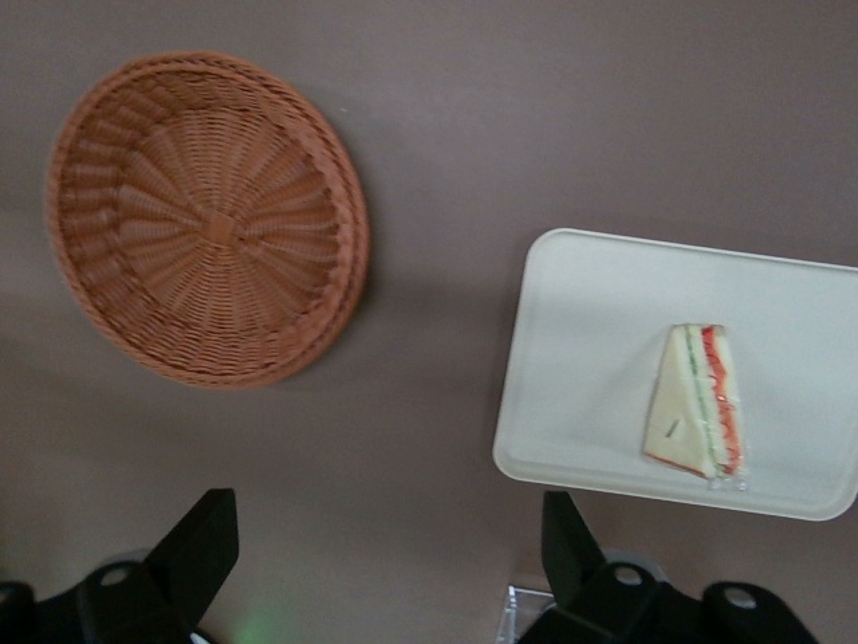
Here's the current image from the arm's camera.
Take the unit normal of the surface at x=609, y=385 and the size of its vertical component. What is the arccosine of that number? 1°
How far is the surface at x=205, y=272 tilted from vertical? 87°
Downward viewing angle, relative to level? 75°
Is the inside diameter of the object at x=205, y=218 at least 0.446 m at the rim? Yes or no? No
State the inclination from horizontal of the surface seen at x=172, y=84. 59°
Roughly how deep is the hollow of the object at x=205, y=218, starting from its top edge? 0.044 m
